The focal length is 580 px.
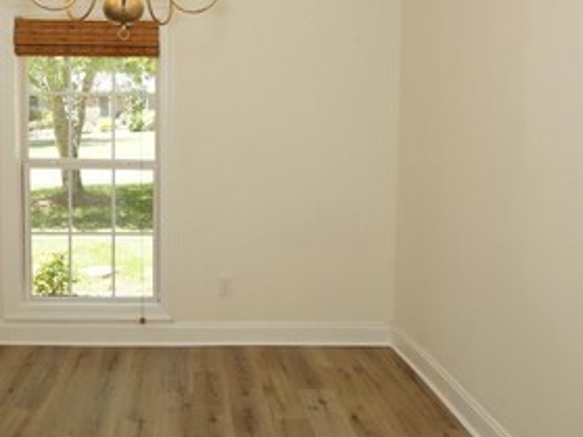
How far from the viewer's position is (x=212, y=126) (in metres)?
3.65

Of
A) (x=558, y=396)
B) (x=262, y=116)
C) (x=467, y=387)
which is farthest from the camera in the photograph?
(x=262, y=116)

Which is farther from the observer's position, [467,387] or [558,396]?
[467,387]

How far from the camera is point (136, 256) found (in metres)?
3.81

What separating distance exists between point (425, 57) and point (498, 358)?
5.47 feet

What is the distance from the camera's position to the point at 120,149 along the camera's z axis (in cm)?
367

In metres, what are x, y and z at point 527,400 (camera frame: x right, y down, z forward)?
(0.93, 0.72, 2.64)

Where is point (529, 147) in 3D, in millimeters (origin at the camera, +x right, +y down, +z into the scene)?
(948, -305, 2544)

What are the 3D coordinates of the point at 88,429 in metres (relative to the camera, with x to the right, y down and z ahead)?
(-0.98, 1.00, 2.77)

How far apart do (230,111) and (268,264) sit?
102 centimetres

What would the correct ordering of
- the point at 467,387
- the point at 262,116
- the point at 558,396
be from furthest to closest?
the point at 262,116, the point at 467,387, the point at 558,396

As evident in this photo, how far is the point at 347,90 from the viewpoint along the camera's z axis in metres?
3.79

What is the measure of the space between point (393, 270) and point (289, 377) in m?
1.03

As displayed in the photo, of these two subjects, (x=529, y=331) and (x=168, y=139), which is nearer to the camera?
(x=529, y=331)

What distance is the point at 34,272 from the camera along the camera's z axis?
3717mm

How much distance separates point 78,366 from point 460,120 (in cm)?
255

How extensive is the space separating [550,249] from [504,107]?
2.17 feet

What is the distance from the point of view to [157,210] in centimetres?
372

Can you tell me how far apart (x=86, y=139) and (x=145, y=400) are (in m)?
1.66

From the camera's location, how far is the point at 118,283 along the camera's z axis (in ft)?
12.5

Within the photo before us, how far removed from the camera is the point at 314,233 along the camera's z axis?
3902 millimetres

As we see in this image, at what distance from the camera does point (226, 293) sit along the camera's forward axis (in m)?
3.85

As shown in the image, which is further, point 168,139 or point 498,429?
point 168,139
